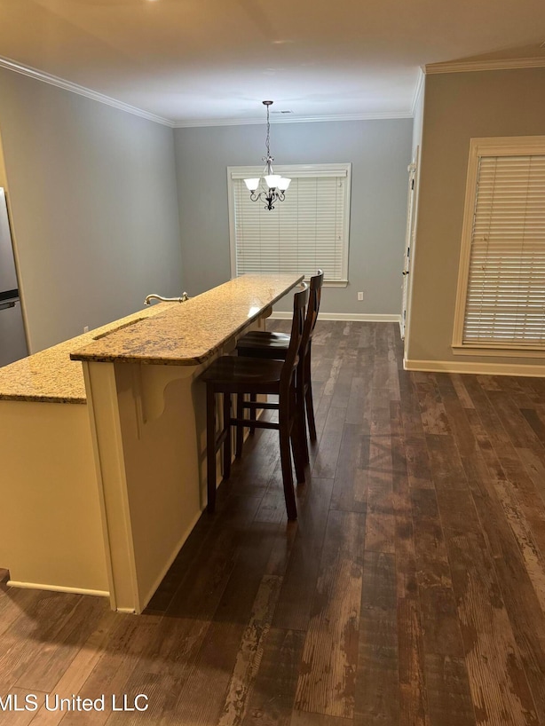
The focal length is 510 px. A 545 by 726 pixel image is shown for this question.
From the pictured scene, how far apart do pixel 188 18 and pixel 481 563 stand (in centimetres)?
334

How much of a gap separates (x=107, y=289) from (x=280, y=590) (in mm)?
4142

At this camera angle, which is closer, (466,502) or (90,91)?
(466,502)

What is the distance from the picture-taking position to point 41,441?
185 cm

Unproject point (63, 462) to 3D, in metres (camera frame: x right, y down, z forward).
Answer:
(-0.76, 0.36, 1.87)

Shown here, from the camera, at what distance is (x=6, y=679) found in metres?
1.65

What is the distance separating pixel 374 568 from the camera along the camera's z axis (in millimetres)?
2160

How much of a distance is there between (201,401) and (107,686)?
1.23 meters

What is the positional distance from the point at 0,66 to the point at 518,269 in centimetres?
446

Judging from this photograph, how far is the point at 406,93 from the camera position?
5166 mm

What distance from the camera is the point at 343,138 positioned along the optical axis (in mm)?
6458

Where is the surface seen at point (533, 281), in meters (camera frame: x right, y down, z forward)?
(2.27, -0.71, 4.41)

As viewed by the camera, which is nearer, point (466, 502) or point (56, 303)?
point (466, 502)

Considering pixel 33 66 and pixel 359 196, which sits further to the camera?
pixel 359 196

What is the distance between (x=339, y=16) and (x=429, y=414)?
8.77ft

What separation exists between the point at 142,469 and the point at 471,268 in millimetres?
3619

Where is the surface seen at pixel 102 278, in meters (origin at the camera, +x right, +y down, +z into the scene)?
(-1.76, -0.88, 5.27)

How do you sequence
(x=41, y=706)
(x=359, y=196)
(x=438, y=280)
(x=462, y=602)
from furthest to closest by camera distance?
1. (x=359, y=196)
2. (x=438, y=280)
3. (x=462, y=602)
4. (x=41, y=706)

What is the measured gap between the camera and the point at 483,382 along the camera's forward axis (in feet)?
14.6

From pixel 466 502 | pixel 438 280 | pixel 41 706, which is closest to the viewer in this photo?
pixel 41 706

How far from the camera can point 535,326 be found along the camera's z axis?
4.50 meters

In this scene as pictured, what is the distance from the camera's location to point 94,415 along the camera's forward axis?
5.58 feet

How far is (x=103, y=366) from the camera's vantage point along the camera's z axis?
5.34 ft
